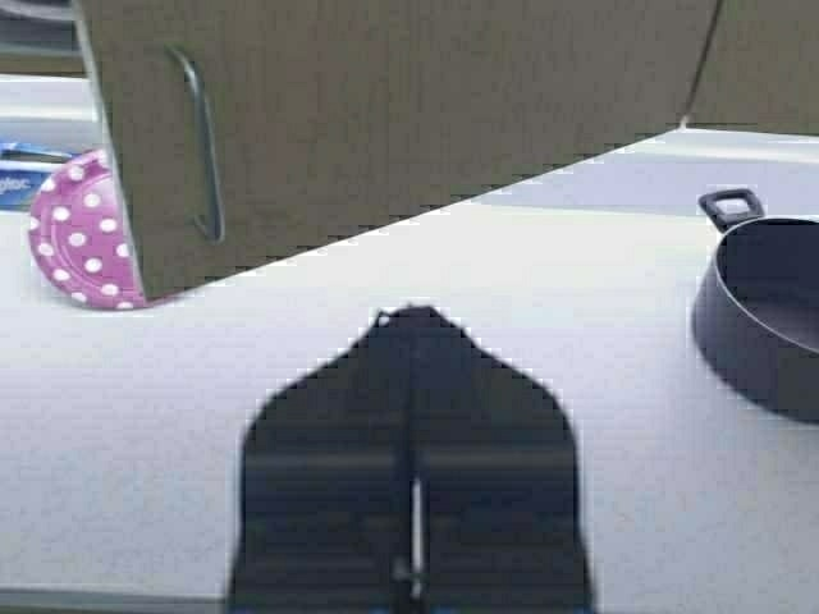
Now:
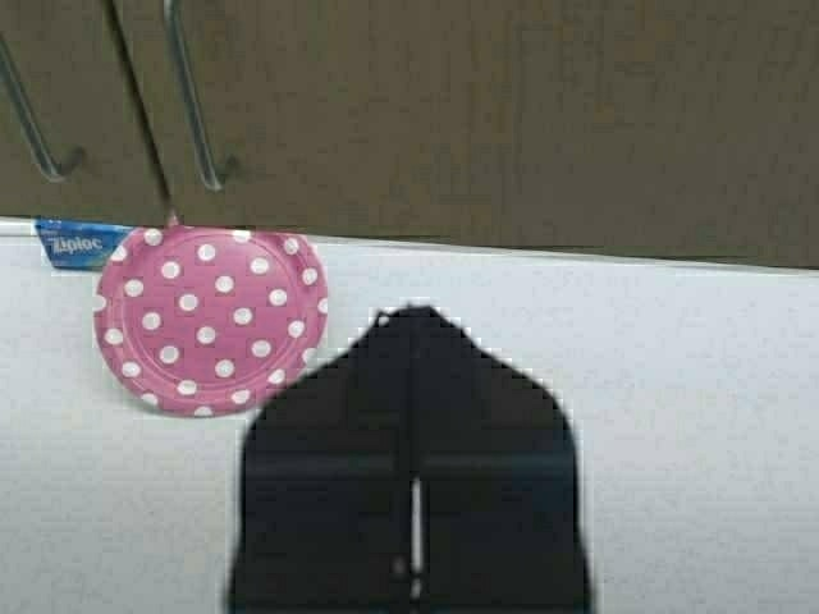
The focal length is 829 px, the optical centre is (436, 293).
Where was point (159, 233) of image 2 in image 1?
[81, 171]
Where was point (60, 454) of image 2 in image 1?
[2, 339]
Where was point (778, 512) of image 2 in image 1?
[575, 360]
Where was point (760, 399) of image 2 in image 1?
[565, 291]
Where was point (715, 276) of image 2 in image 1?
[534, 212]
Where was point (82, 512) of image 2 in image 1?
[25, 376]
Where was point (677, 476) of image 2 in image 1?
[501, 340]
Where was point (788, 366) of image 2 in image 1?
[587, 270]
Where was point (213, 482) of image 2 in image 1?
[134, 354]
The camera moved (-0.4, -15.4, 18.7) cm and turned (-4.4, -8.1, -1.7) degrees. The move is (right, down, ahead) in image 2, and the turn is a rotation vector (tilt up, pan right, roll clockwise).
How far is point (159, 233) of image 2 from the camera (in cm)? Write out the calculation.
In image 1: (81, 171)
Lens distortion: small
With the camera's turn undone = (81, 171) rotated by (4.4, 8.1, 1.7) degrees = (213, 104)
Shift in y = 104 - 233 = -129 px
Pixels from centre = 104 - 293 = -189 px
Depth = (focal length · move down - pixels from centre · move ahead) / shift = (829 · (-15.4) - (-189) · 18.7) / (-129) = (-12766.6 - (-3534.3)) / (-129) = -9232.3 / (-129) = 71.6 cm
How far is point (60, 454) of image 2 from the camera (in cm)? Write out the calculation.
In image 1: (2, 339)
Lens distortion: small
With the camera's turn undone = (2, 339) rotated by (4.4, 8.1, 1.7) degrees = (142, 264)
Shift in y = 264 - 454 = -190 px
Pixels from centre = 264 - 293 = -29 px
Depth = (focal length · move down - pixels from centre · move ahead) / shift = (829 · (-15.4) - (-29) · 18.7) / (-190) = (-12766.6 - (-542.3)) / (-190) = -12224.3 / (-190) = 64.3 cm
